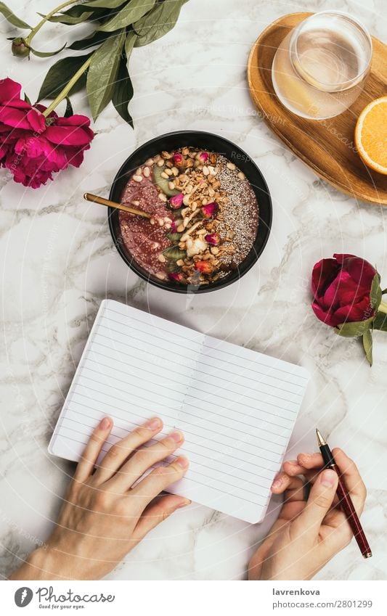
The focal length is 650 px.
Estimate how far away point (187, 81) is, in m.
0.630
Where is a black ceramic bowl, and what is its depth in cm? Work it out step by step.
Pixel: (210, 146)
Edges: (130, 155), (262, 249)
Span in the image = sqrt((262 - 130)^2 + (249 - 155)^2) = 162 px
Actual span ≈ 14.5 cm
Distance from the camera = focal length * actual span / span in the image = 650 * 14.5 / 162 = 58.2 cm
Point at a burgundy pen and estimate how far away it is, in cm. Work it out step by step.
Pixel: (345, 499)
Edges: (317, 429), (368, 557)
Span in the image = sqrt((368 - 317)^2 + (557 - 429)^2) = 138 px
Actual span ≈ 12.7 cm
Distance from the camera = focal length * actual span / span in the image = 650 * 12.7 / 138 = 59.8 cm
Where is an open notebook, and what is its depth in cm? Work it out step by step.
Pixel: (190, 402)
Edges: (83, 356), (284, 450)
Span in the image = sqrt((284 - 83)^2 + (450 - 356)^2) = 222 px
Actual span ≈ 21.0 cm
Distance from the camera = focal length * actual span / span in the image = 650 * 21.0 / 222 = 61.5 cm
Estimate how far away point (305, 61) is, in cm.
59.3
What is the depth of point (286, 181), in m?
0.624
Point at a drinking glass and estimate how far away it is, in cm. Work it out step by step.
Pixel: (322, 64)
Edges: (293, 112), (351, 17)
Span in the image = sqrt((351 - 293)^2 + (112 - 17)^2) = 111 px
Actual span ≈ 10.2 cm
Distance from the camera = focal length * actual span / span in the image = 650 * 10.2 / 111 = 59.7 cm
